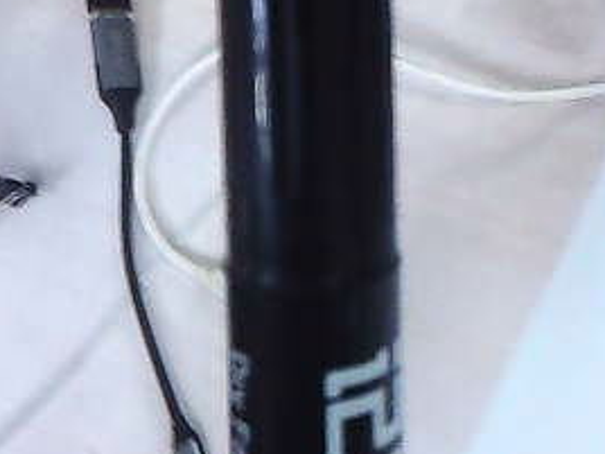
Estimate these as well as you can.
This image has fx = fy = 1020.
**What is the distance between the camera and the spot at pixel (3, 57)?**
roughly 53.4 cm

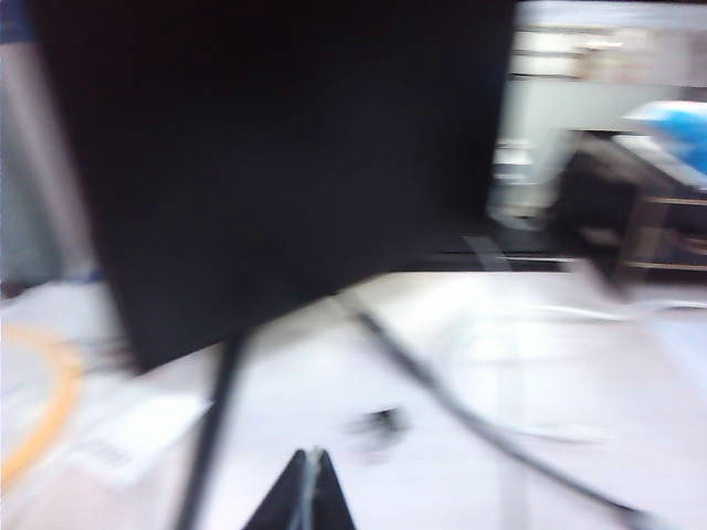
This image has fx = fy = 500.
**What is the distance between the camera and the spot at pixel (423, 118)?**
roughly 38.2 cm

